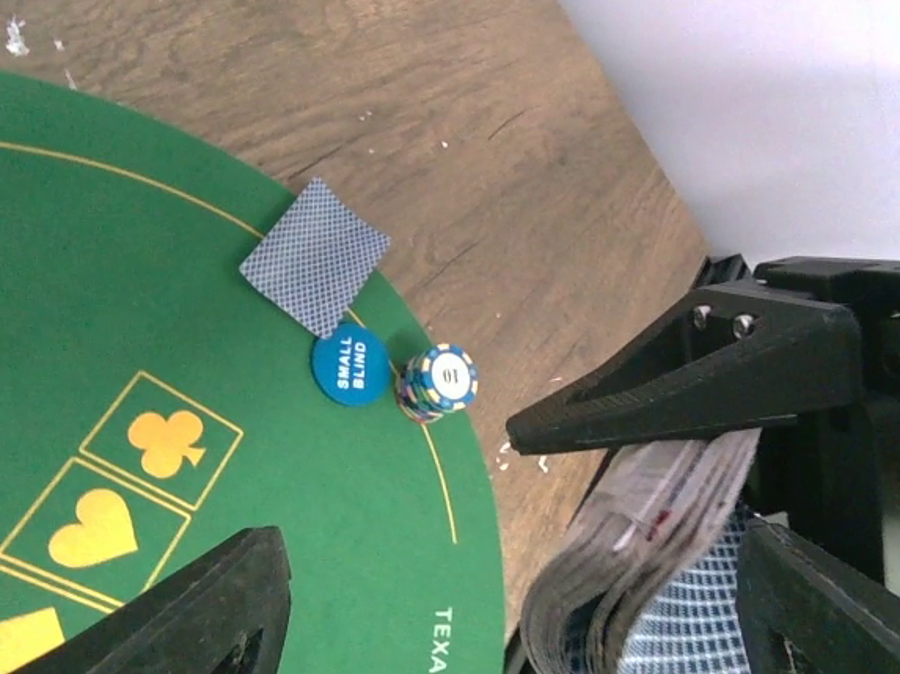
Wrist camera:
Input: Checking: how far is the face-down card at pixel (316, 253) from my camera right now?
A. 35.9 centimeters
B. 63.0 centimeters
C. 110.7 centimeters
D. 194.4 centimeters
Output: A. 35.9 centimeters
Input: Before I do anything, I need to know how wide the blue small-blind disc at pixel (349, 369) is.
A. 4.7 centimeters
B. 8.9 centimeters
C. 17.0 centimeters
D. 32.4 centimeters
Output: A. 4.7 centimeters
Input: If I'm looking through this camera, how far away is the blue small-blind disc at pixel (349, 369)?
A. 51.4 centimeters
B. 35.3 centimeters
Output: B. 35.3 centimeters
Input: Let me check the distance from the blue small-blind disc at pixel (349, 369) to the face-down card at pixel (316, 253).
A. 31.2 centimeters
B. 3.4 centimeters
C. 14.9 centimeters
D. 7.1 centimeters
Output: D. 7.1 centimeters
